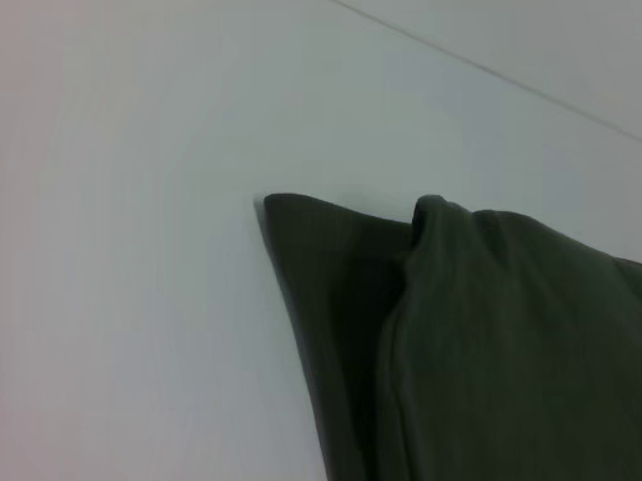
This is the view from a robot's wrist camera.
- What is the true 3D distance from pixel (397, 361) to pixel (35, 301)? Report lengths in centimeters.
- around 10.7 centimeters
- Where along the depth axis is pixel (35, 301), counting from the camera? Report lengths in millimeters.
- around 187 millimeters
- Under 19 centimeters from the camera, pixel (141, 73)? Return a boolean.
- false
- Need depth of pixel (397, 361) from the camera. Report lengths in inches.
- around 9.2 inches
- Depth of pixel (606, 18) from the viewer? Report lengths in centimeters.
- around 52.8 centimeters
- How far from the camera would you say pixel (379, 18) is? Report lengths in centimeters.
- around 36.0 centimeters
